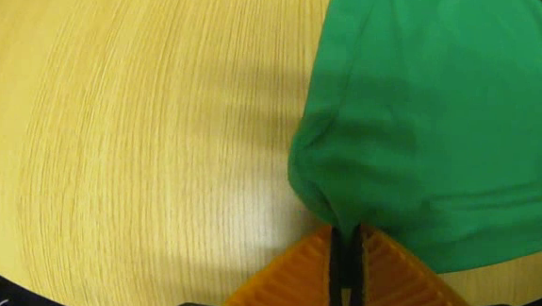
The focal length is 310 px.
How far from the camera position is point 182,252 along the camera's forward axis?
0.164 m

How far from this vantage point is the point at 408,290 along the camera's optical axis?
84mm

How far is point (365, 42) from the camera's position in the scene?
175 mm

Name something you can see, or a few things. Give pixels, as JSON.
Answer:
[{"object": "green polo shirt", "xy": [453, 83]}, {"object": "wooden table", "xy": [124, 83]}]

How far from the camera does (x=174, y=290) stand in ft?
0.527

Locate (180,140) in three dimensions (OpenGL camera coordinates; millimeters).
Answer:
(-54, 7, -175)

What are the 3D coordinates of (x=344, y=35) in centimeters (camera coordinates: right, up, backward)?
(4.6, 8.6, -17.6)

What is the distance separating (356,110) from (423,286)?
0.114 m

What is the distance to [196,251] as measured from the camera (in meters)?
0.164

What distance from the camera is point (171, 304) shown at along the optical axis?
0.524ft

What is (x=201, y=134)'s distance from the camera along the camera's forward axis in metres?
0.174

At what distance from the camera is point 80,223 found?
0.173 metres
